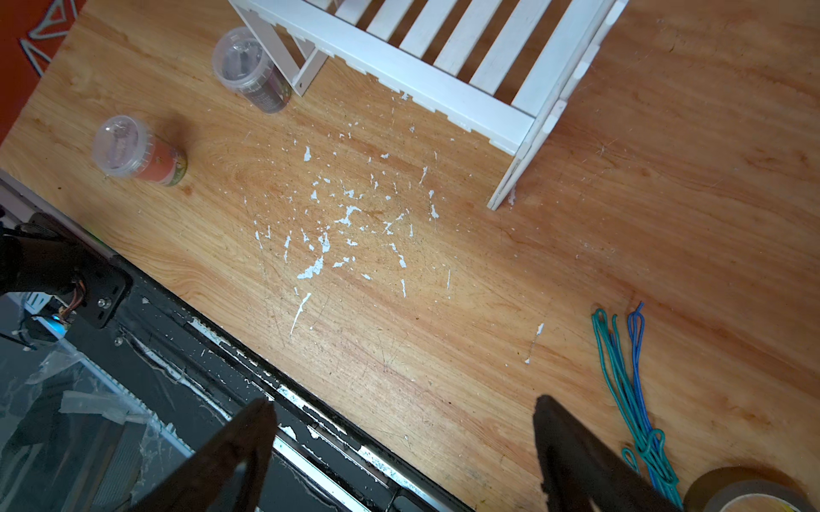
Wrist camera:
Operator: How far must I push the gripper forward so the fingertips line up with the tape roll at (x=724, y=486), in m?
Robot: 0.076m
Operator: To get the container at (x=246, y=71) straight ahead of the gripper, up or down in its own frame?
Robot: up
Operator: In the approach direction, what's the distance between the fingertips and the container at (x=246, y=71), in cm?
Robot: 31.5cm
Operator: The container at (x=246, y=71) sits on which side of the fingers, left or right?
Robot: left
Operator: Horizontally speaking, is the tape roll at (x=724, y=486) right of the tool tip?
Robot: yes
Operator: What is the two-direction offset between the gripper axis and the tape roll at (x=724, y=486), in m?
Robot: 0.277m to the right, 0.192m down
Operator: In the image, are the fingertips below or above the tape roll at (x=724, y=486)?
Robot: above
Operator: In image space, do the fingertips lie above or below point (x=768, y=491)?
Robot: above
